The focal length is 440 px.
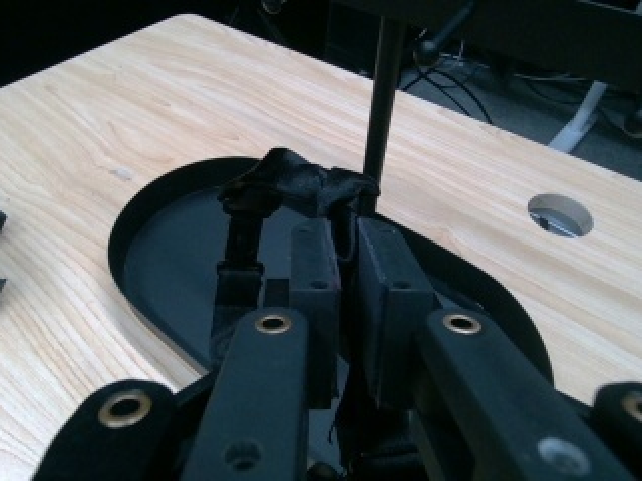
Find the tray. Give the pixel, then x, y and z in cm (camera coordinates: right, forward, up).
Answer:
(153, 261), at (-12.1, 31.0, -1.5)

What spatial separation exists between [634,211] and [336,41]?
1.317 metres

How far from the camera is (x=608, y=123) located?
158.6 centimetres

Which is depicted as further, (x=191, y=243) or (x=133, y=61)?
(x=133, y=61)

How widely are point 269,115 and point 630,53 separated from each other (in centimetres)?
33.3

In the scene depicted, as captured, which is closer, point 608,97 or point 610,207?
point 610,207

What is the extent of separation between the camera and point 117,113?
1.436ft

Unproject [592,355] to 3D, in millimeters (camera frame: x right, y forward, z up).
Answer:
(168, 274, -71)

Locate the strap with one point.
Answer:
[299,185]

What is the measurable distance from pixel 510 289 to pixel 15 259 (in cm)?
35.7

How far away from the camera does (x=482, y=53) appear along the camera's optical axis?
1.608 meters

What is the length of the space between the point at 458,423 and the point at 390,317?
0.022 meters

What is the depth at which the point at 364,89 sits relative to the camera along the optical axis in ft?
1.563

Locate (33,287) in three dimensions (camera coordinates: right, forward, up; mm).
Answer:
(-201, 295, -33)

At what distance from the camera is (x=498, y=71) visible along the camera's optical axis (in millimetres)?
1514

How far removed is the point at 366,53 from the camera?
1.508m

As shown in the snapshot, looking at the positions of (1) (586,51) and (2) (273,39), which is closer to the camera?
(1) (586,51)

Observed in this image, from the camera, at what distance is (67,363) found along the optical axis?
0.259 meters

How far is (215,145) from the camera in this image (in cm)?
40.6
